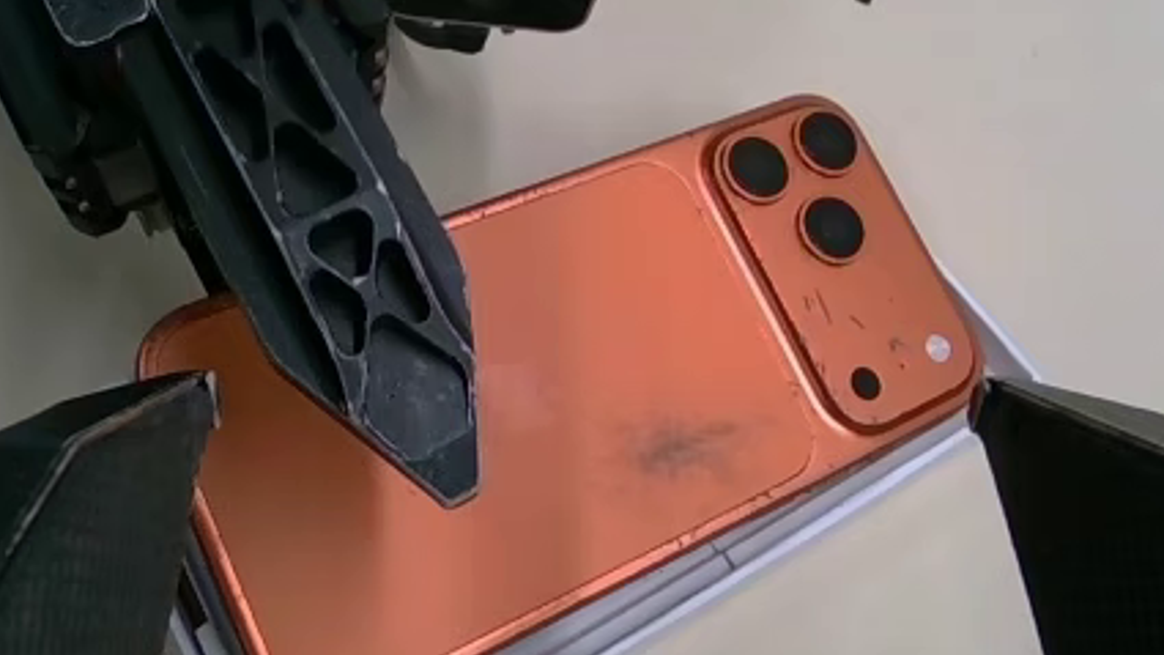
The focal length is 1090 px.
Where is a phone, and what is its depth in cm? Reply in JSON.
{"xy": [721, 319], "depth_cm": 20.4}
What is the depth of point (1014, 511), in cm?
9.6
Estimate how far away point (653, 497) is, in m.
0.185
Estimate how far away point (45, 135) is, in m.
0.146
